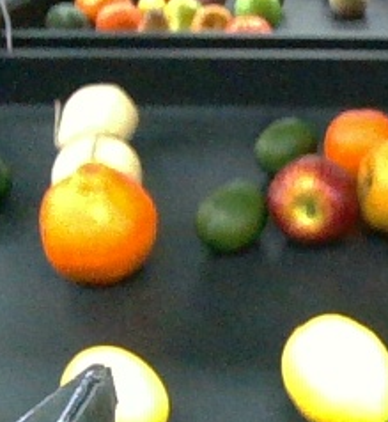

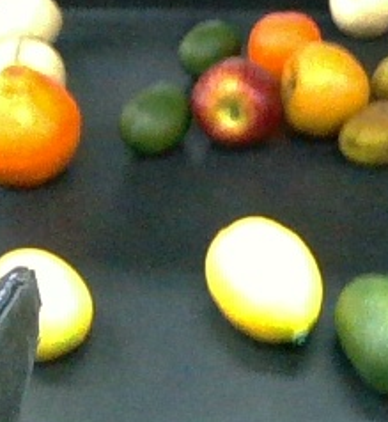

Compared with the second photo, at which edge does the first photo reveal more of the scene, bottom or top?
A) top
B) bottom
A)
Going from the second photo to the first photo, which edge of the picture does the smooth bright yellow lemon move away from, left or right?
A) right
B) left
B)
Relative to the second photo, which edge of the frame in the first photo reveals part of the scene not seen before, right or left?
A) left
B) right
A)
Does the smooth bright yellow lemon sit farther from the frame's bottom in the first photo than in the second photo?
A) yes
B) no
B)
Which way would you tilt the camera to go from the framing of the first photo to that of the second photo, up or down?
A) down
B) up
A)
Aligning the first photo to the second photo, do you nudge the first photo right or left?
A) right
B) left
B)
